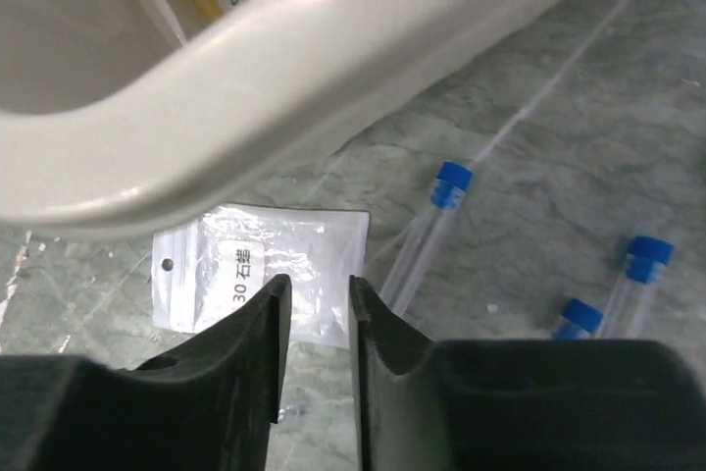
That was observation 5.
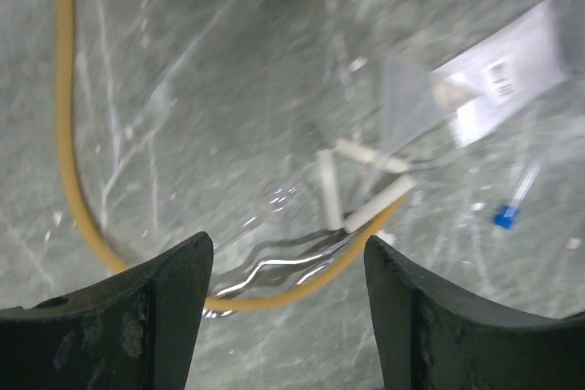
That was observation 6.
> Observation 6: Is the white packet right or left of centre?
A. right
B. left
A.
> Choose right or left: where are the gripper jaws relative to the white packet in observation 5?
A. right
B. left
A.
